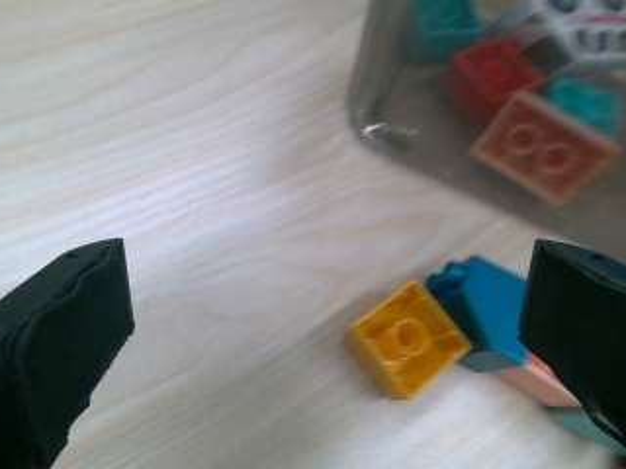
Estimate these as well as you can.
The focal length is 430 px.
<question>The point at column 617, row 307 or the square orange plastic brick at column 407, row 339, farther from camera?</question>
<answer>The square orange plastic brick at column 407, row 339 lies farther out.</answer>
